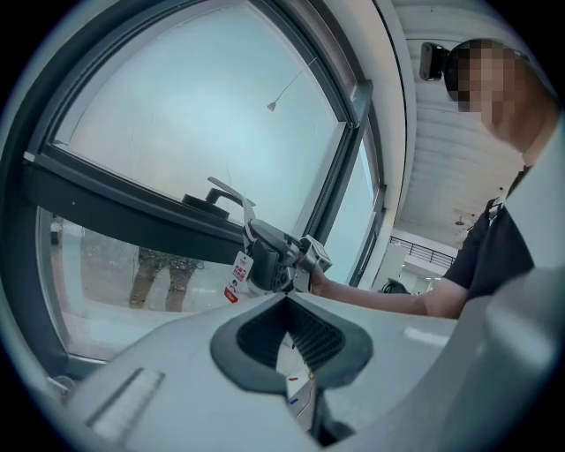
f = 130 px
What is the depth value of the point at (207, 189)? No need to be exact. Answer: It's 298 mm away.
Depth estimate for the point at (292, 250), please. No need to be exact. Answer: 245 mm.
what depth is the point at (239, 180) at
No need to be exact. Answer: The point at (239, 180) sits about 353 mm away.
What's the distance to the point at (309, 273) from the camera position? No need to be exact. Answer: Close to 231 mm.
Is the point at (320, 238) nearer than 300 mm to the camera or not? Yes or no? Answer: No.
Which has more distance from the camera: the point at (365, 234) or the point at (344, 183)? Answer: The point at (365, 234) is the more distant one.
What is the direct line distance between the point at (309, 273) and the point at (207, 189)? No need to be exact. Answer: approx 302 mm
